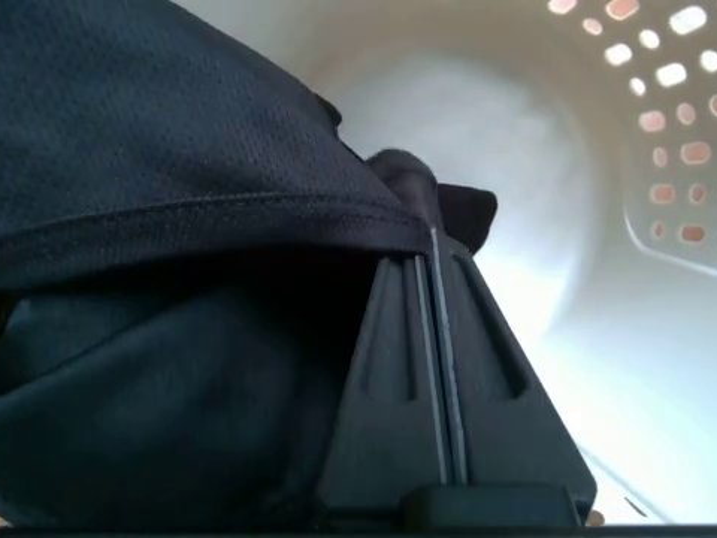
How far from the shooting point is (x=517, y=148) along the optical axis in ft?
1.356

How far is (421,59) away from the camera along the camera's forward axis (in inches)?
15.78

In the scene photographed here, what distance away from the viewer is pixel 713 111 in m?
0.299

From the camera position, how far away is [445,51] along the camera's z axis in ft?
1.302

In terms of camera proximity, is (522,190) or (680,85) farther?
(522,190)

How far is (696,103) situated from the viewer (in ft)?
1.008

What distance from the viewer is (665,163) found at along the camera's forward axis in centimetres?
34.8

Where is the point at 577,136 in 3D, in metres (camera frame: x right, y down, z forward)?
(0.186, -0.112, 0.399)

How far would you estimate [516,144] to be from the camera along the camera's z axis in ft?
1.355

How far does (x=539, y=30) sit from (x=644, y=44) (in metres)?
0.080

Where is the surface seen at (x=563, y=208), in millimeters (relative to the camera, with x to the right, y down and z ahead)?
(178, -52, 408)

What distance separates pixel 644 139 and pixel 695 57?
0.073 meters

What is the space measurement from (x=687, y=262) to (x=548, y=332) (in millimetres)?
115

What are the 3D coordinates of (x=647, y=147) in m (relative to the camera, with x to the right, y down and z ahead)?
(0.223, -0.094, 0.358)

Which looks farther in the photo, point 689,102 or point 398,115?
point 398,115

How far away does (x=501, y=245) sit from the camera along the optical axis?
42.0 centimetres

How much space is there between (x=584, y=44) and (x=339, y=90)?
0.196m

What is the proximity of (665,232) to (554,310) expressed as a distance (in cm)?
10.4

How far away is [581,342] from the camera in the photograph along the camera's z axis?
360 mm

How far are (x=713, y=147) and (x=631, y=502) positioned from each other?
0.235m

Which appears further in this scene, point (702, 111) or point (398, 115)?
point (398, 115)
